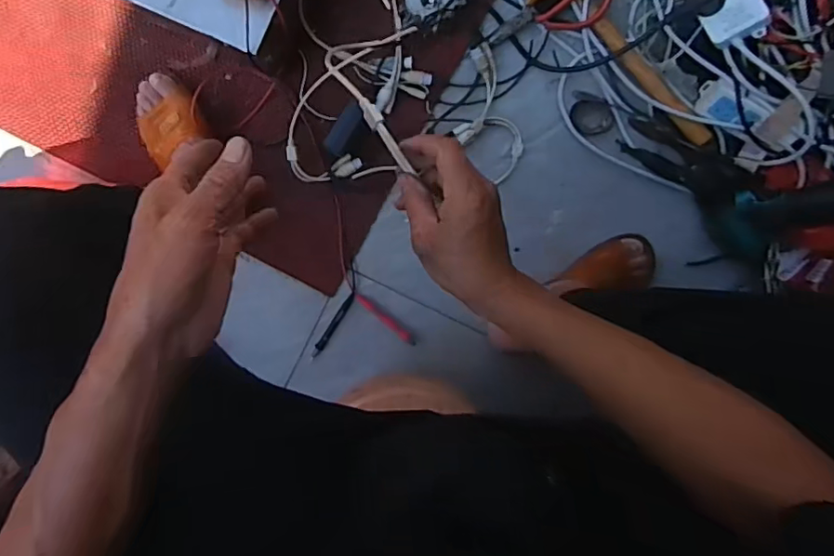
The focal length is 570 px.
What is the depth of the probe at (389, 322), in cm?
88.7
